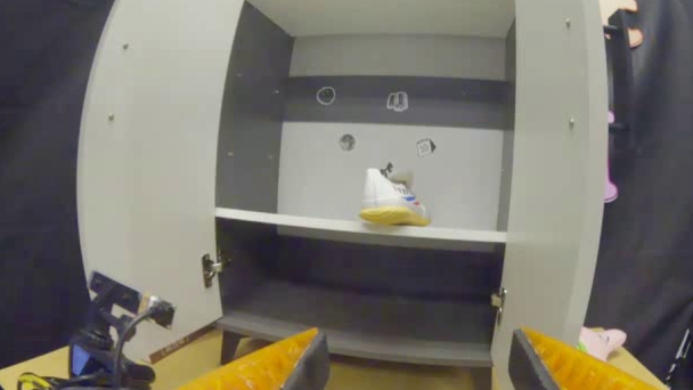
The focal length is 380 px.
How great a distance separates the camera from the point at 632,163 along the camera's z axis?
0.81 meters

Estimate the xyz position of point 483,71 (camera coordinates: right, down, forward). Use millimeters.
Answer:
(280, -300, 687)

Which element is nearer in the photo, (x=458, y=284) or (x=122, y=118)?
(x=122, y=118)

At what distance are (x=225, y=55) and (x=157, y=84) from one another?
171 millimetres

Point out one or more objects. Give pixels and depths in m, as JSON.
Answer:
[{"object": "grey-and-white shoe cabinet", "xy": [372, 118], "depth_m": 0.767}]

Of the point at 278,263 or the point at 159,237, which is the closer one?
the point at 159,237

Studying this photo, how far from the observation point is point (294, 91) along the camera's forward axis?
32.20 inches

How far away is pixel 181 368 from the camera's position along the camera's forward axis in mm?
556

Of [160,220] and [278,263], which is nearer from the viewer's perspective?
[160,220]

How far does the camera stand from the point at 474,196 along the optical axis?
0.71 meters

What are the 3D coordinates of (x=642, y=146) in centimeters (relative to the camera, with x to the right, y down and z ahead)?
(84.7, -16.6, 79.1)

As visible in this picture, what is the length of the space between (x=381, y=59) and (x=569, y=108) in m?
0.58

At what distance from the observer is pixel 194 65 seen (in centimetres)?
48.1

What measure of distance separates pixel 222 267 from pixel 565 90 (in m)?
0.57

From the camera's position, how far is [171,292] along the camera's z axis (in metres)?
0.47

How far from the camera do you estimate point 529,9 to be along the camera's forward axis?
0.36 m

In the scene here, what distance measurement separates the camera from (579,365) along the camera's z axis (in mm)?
95

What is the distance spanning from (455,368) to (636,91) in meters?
1.00
